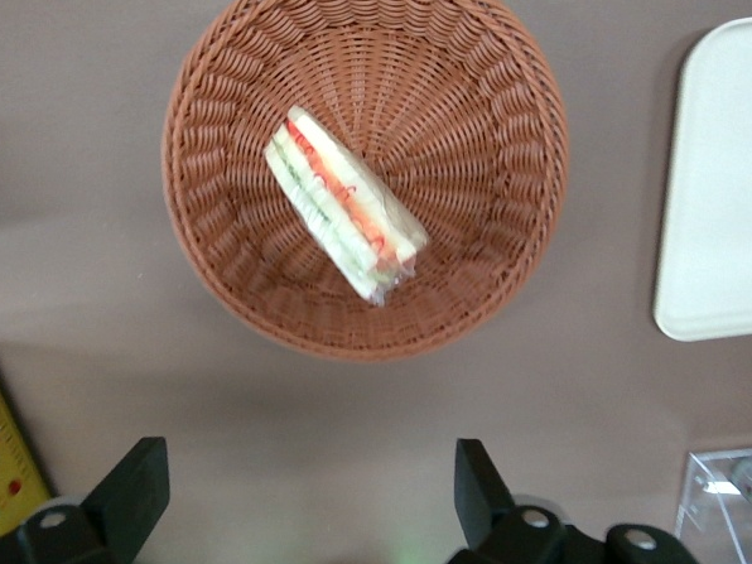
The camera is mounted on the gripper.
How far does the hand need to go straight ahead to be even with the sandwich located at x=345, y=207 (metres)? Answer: 0.172 metres
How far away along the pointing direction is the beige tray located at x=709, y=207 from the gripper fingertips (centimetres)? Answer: 26.4 centimetres
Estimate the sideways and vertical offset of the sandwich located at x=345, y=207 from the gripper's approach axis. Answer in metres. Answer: right 0.009 metres; up 0.078 metres
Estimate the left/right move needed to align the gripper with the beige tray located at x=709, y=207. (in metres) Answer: right 0.318 metres
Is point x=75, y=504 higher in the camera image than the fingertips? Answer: no
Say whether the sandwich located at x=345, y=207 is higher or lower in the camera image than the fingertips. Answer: higher
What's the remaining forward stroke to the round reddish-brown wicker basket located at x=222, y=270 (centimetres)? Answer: 23.7 centimetres
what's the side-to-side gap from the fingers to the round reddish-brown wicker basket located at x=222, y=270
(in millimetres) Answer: left 90 millimetres
